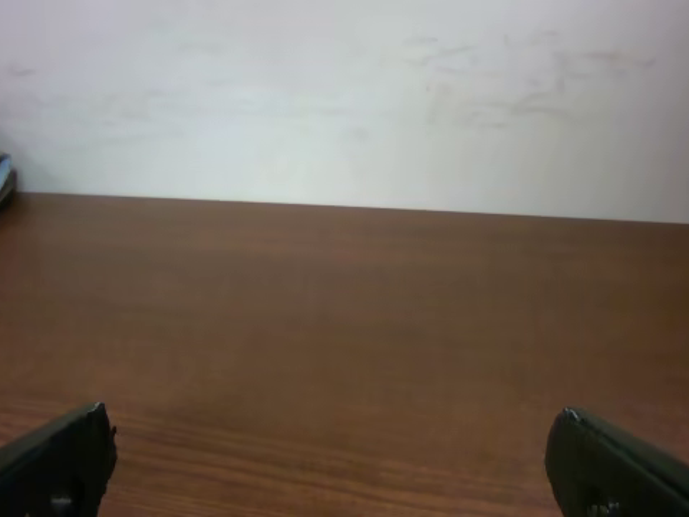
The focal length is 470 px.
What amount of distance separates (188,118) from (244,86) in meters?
0.091

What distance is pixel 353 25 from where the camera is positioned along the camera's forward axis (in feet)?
1.745

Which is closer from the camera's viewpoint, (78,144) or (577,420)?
(577,420)

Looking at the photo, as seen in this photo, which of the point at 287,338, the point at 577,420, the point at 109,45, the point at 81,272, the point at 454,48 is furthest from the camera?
the point at 109,45

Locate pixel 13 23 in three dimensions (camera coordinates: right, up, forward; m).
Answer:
(-0.425, 0.301, 0.577)

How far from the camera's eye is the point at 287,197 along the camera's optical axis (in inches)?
25.42

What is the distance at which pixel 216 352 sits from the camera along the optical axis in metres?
0.374

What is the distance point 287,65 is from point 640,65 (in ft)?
1.302

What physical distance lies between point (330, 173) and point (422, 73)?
167 mm

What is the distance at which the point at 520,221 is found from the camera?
58.8 centimetres

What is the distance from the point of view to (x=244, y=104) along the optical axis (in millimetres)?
591

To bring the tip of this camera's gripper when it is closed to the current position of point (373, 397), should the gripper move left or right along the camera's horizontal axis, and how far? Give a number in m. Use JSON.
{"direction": "right", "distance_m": 0.024}

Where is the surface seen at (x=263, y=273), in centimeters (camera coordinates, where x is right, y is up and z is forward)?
(-8.4, -1.5, 48.0)

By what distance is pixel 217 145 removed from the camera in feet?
2.042

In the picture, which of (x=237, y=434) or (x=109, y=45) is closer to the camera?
(x=237, y=434)

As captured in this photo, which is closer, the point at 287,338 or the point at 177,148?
the point at 287,338

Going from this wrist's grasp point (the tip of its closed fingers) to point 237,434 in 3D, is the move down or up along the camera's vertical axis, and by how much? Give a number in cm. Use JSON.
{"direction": "down", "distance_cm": 8.1}

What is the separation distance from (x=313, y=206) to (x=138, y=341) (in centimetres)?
31.7

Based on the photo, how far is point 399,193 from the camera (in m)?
0.622

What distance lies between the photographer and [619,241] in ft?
1.773

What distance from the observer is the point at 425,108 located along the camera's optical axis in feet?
1.857

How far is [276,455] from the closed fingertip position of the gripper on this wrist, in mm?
218

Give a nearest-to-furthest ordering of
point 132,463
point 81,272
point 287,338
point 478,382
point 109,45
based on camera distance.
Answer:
point 132,463 < point 478,382 < point 287,338 < point 81,272 < point 109,45

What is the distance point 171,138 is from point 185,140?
2.1cm

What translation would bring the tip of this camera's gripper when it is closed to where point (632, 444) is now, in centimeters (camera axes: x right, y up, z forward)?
(4.9, 0.5, -1.9)

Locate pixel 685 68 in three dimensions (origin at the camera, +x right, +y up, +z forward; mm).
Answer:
(368, 206, 509)

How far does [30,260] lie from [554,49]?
2.060 feet
